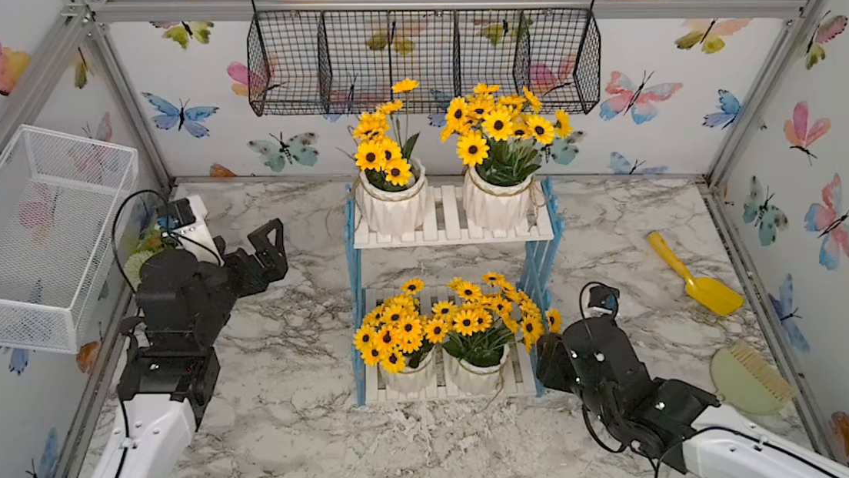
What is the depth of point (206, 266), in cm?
60.2
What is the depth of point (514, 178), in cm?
75.2
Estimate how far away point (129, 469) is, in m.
0.481
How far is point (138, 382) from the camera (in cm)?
56.3
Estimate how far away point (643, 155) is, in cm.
122.6
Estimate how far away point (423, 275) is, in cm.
108.2
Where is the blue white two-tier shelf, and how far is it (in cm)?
(447, 307), 82.6 cm
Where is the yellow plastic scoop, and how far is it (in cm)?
(707, 289), 105.8 cm
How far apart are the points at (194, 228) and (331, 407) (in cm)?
39.0
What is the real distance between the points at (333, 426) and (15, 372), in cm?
46.1
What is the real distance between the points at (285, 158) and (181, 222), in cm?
59.5
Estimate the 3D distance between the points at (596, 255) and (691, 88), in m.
0.366
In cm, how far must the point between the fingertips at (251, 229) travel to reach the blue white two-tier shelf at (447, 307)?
29.3
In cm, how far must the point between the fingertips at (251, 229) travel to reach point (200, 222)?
11.0
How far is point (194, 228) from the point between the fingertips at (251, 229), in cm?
11.2
